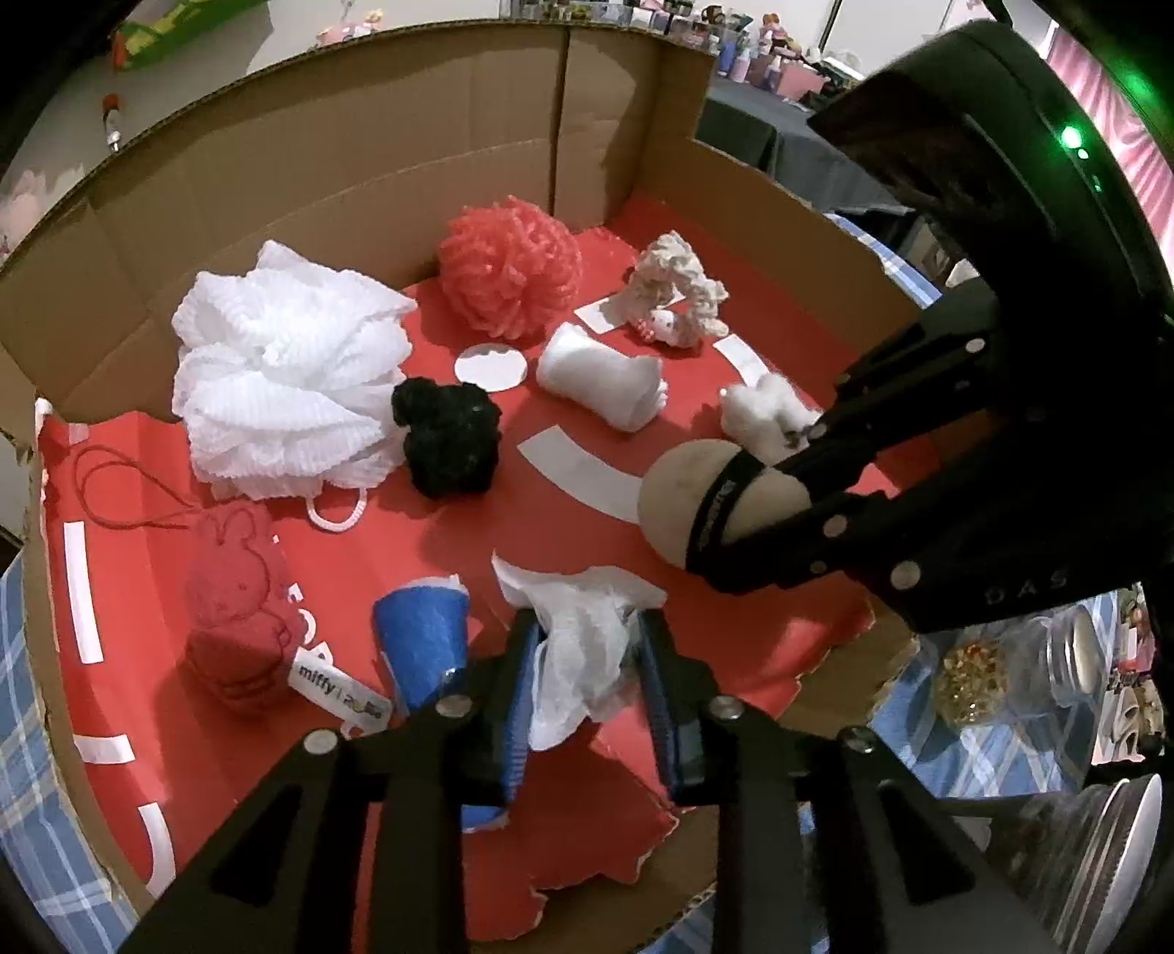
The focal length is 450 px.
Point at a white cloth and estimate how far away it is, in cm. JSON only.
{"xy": [617, 385], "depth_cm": 16.8}
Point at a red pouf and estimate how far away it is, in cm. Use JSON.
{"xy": [511, 263], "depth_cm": 15.0}
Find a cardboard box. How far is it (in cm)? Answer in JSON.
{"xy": [540, 130], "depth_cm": 16.6}
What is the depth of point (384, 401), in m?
0.14
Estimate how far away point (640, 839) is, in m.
0.10
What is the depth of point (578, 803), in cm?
11.3
